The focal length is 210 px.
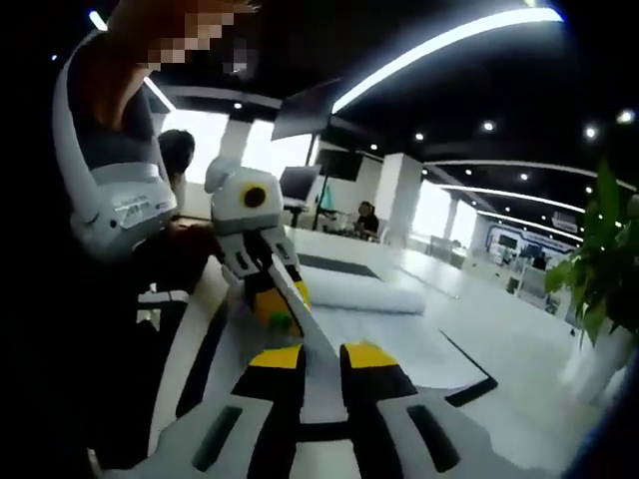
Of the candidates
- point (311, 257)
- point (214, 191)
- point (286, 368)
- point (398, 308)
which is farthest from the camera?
point (311, 257)

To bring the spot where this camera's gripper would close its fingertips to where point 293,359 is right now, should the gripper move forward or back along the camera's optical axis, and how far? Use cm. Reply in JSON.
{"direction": "back", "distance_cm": 3.5}

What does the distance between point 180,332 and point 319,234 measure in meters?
0.924

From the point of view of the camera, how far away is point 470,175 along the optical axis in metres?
4.195

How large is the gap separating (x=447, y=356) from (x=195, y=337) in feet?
0.991

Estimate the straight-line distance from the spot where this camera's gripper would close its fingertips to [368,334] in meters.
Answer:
0.148

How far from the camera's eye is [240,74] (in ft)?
8.458

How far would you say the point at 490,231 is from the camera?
5252mm

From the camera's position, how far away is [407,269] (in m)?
0.702

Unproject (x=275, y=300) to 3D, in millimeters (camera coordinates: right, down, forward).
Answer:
(-42, 48, 179)

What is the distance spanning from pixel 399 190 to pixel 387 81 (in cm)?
260.9

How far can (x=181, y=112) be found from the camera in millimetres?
3432

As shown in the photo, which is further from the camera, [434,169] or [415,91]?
[434,169]

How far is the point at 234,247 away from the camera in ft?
0.692

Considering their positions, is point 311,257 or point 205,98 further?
point 205,98

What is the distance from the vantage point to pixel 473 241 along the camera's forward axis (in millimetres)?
5567

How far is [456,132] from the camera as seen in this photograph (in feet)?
9.246

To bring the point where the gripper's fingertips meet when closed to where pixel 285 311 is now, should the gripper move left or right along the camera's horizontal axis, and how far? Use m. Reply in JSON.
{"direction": "left", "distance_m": 0.044}

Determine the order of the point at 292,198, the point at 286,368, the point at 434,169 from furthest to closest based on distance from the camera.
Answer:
the point at 434,169 → the point at 292,198 → the point at 286,368

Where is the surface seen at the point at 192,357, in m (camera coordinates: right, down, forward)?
(-0.115, 0.097, 0.140)

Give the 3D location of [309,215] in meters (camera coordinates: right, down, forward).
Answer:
(-0.158, -0.354, 2.336)

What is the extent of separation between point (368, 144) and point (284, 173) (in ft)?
13.663

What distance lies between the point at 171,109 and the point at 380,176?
5.543 meters

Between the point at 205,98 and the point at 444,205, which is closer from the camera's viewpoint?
the point at 205,98

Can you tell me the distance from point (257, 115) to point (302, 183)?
4.186 metres

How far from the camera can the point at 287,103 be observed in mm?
1251

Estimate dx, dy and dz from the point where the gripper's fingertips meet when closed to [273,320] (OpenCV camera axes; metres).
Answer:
(-0.054, 0.007, 0.040)
